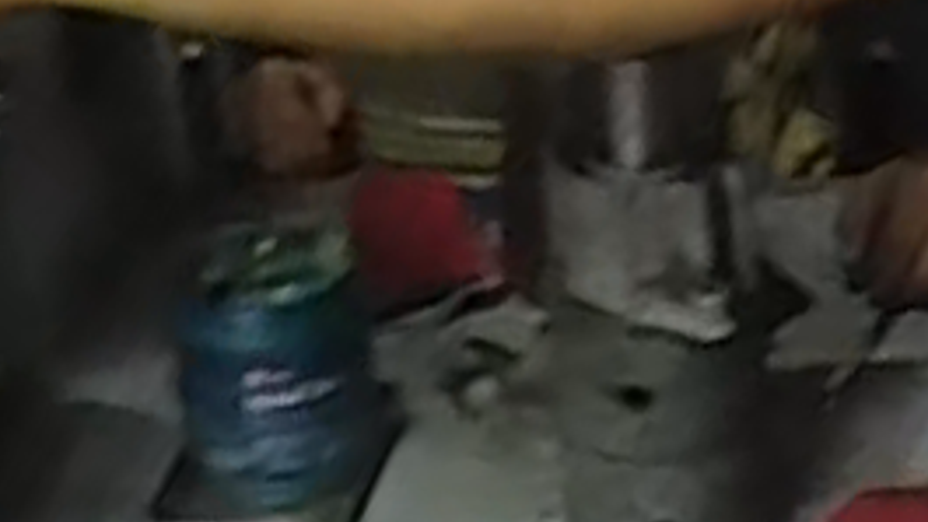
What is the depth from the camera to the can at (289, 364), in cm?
96.2
